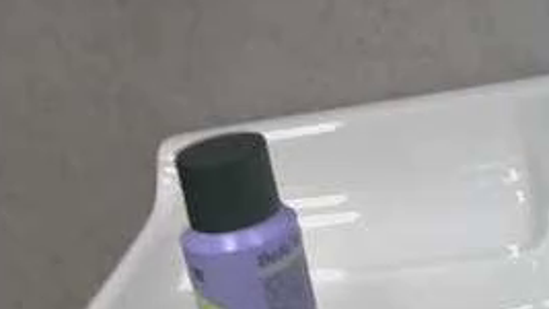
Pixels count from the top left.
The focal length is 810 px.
Tell me the width of the black cap in the real world. 3.1 centimeters
